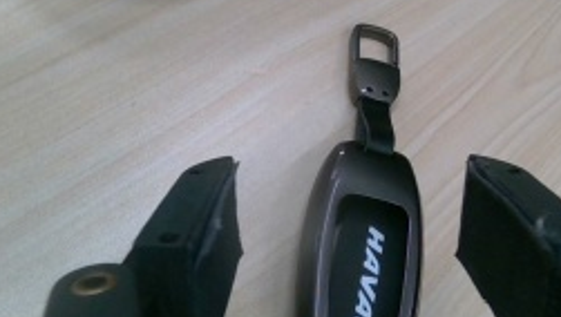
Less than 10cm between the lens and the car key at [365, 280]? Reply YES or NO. NO
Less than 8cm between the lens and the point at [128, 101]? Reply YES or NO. NO
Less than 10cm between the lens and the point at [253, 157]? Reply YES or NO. NO
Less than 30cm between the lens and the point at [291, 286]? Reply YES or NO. YES
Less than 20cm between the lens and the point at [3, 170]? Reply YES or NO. YES
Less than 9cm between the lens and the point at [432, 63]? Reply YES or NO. NO
